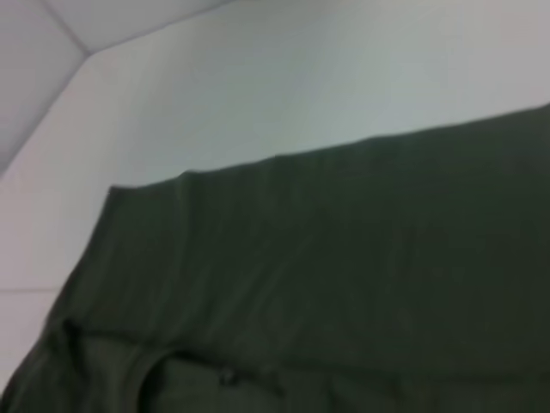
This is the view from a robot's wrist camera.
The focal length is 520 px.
Input: Give the 3D distance separating the spot at (111, 66) and the spot at (452, 216). [centimeters] Use a full sentence.
Output: As the crow flies, the spot at (111, 66) to the spot at (452, 216) is 82.7 cm.
Input: Give the depth of the spot at (76, 181) relative to the camera. [centimeters] Use a full sentence.
Output: From the viewpoint of this photo, the spot at (76, 181) is 77.4 cm away.
Input: Say how far the spot at (44, 266) is from the spot at (76, 181). [centimeters] Reply in plain English.
Output: Straight-line distance, the spot at (44, 266) to the spot at (76, 181): 16.0 cm.
Input: Is the spot at (452, 216) at a shallower depth than the spot at (119, 133)? Write 1 for yes and 0 for no.
Output: 1
Input: Estimate the camera's range to the spot at (506, 144). [centimeters] Use a full sentence.
Output: Along the camera's viewing axis, the spot at (506, 144) is 42.7 cm out.
Input: Looking at this photo, what's the depth of the spot at (44, 266) (centimeters)? Use a full sentence.
Output: The photo places the spot at (44, 266) at a depth of 66.0 cm.
Input: The spot at (412, 379) or the spot at (111, 66): which one is nearer the camera? Use a full sentence.
Output: Comparing the spot at (412, 379) with the spot at (111, 66), the nearer to the camera is the spot at (412, 379).
